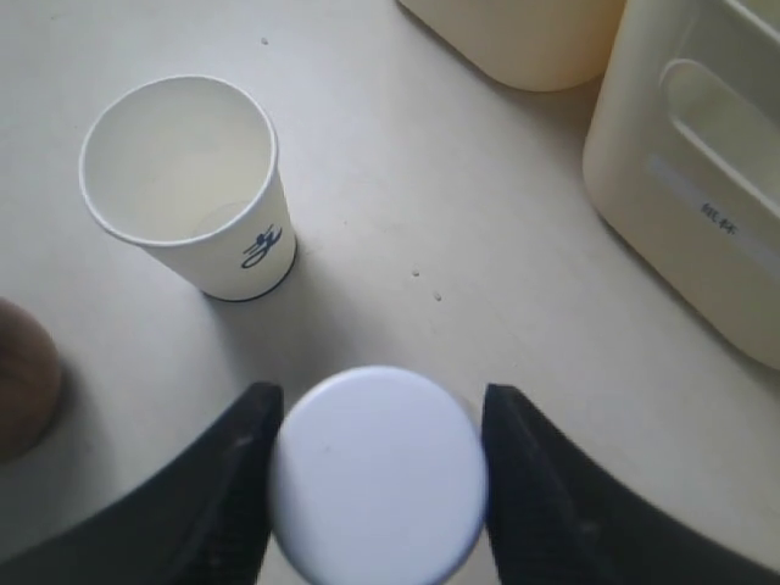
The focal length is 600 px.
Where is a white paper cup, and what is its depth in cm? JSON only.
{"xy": [184, 184], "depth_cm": 28.3}
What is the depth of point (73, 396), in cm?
27.2
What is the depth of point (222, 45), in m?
0.36
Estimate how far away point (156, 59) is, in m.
0.36
